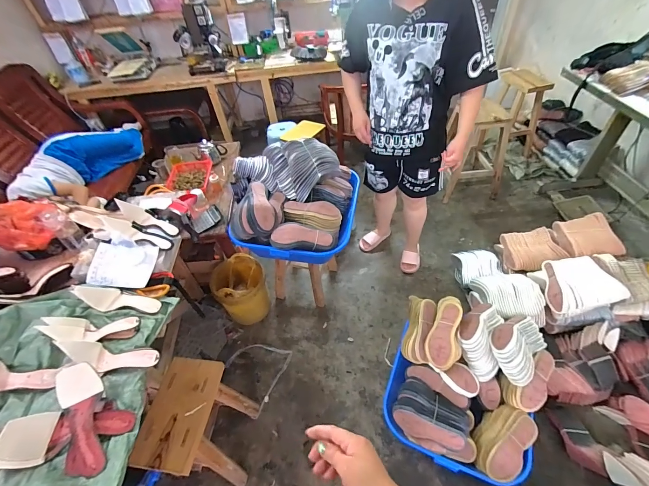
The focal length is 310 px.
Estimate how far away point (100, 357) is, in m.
0.771
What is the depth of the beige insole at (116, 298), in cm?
95.7
